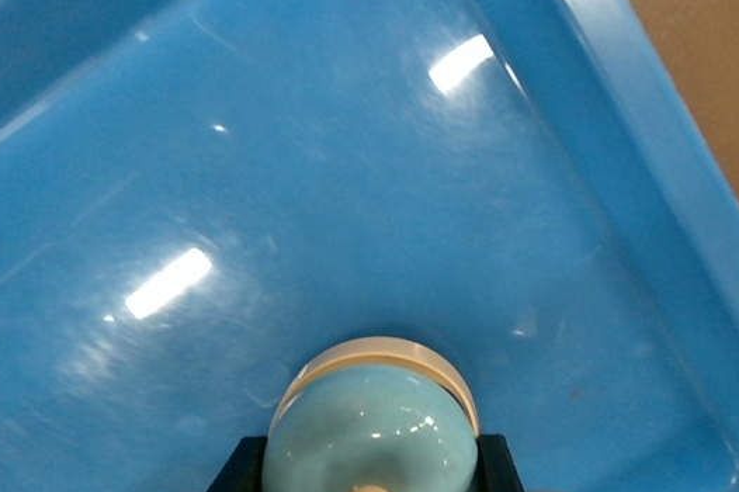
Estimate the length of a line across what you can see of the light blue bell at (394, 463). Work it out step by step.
True size ≈ 5.3 cm
Endpoints: (263, 463), (476, 463)
Size in pixels = 476 − 263 = 213 px
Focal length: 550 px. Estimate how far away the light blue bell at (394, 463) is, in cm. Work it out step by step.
Depth = focal length × true size ÷ size in pixels = 550 × 5.3 ÷ 213 = 13.7 cm
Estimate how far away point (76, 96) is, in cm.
16.0
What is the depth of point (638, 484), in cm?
17.5
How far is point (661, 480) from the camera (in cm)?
17.4
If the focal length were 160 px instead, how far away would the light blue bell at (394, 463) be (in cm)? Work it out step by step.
Depth = focal length × true size ÷ size in pixels = 160 × 5.3 ÷ 213 = 4.0 cm
